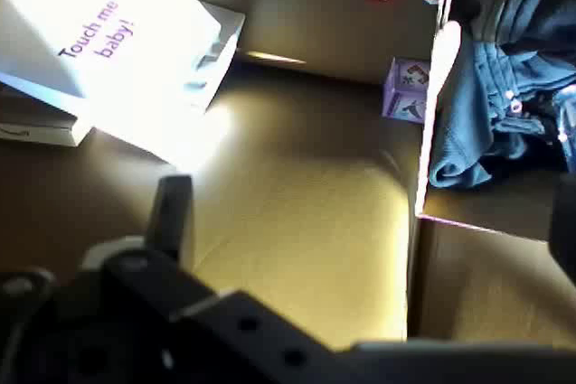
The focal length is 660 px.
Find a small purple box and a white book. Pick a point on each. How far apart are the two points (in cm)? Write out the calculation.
Small purple box: at (406, 88), depth ≈ 87.4 cm
White book: at (59, 21), depth ≈ 83.8 cm
Offset across the image ≈ 45.5 cm
Depth offset = 87.4 − 83.8 = 3.6 cm
Straight-line distance = √(offset across the image² + depth offset²) = √(45.5² + 3.6²) = 45.6 cm
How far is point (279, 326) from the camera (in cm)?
9.2
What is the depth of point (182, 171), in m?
0.799
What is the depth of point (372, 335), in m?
0.693
